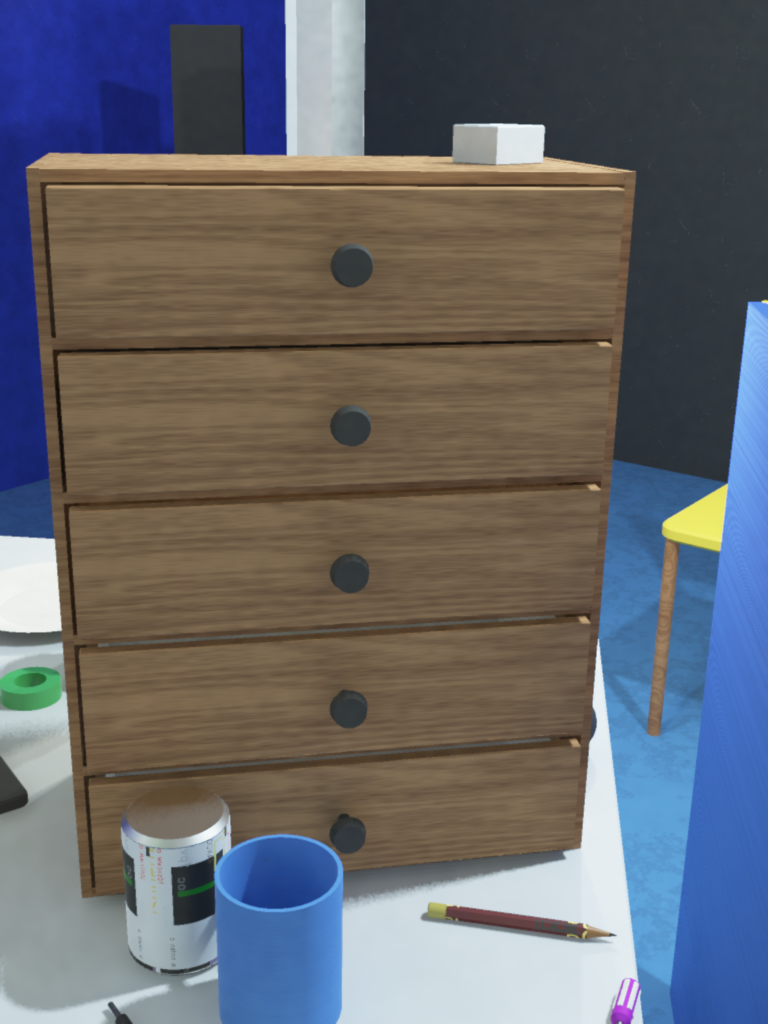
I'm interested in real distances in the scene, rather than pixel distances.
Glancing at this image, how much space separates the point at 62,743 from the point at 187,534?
40.3 cm

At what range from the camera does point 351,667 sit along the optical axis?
88.0cm

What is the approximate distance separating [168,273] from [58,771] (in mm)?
522

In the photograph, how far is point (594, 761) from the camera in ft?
3.66

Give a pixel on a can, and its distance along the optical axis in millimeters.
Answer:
(173, 877), 805 millimeters

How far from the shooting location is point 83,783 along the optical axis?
34.77 inches

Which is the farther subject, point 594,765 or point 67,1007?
point 594,765

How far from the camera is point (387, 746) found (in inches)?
35.73

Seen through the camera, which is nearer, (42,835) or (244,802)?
(244,802)

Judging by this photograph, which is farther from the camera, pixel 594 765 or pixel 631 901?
pixel 631 901

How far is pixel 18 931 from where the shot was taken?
0.88 meters

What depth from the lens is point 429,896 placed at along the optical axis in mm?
923

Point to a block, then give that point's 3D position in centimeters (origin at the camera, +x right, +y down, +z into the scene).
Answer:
[498, 144], at (8.2, -26.3, 86.3)

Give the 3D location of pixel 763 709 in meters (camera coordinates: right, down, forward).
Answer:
(0.391, 0.203, 1.244)

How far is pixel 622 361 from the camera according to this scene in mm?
4305

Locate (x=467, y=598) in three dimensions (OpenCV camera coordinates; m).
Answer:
(0.061, 0.063, 0.880)

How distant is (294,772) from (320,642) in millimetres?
107

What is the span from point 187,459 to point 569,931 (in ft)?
1.43

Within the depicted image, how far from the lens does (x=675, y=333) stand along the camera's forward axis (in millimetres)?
4157
